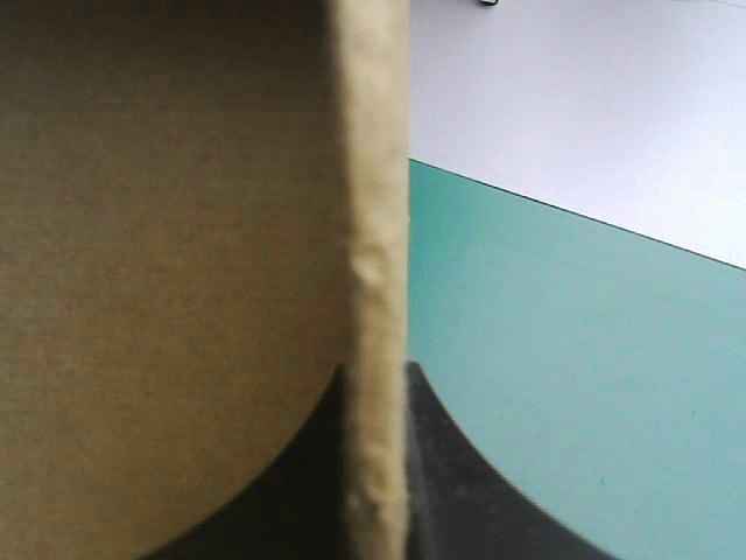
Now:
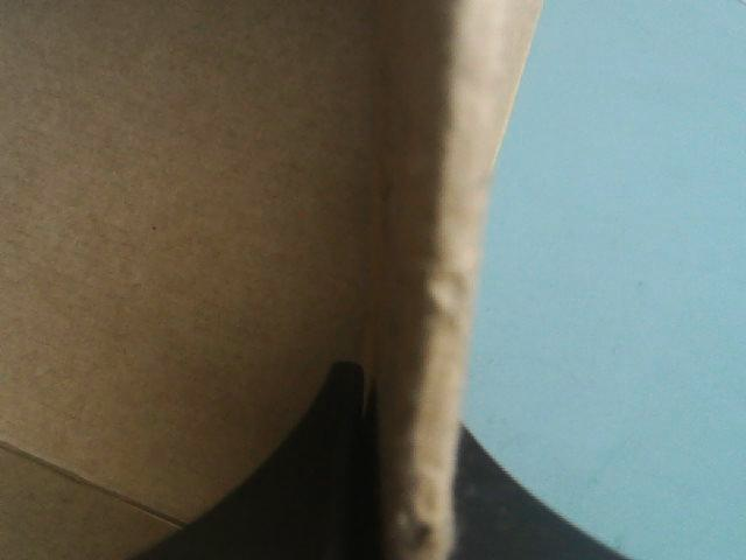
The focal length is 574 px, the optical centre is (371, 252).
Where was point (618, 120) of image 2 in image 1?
[562, 337]
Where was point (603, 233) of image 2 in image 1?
[559, 429]
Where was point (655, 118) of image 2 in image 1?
[592, 334]
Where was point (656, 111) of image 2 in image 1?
[592, 329]
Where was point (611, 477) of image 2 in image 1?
out of view
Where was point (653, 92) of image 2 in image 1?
[588, 315]
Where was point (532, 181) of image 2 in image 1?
[496, 388]
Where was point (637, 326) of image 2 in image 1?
[597, 511]
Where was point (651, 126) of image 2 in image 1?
[589, 341]
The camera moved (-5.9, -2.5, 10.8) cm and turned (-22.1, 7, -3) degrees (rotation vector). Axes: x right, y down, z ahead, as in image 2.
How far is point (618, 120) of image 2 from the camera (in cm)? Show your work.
In image 1: (562, 337)
Lens distortion: small
With the camera's turn undone = (562, 337) rotated by (22.1, -7, 3) degrees = (490, 121)
Parallax in x = 490 - 618 = -128 px
Pixels from centre = 490 - 371 = 119 px
Depth = (focal length * move right - pixels from centre * move ahead) / parallax = (574 * (-5.9) - 119 * 10.8) / (-128) = (-3386.6 - 1285.2) / (-128) = -4671.8 / (-128) = 36.5 cm
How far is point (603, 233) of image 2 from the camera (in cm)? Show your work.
In image 1: (559, 429)
Lens distortion: small
With the camera's turn undone = (559, 429) rotated by (22.1, -7, 3) degrees = (474, 207)
Parallax in x = 474 - 603 = -129 px
Pixels from centre = 474 - 371 = 103 px
Depth = (focal length * move right - pixels from centre * move ahead) / parallax = (574 * (-5.9) - 103 * 10.8) / (-129) = (-3386.6 - 1112.4) / (-129) = -4499 / (-129) = 34.9 cm
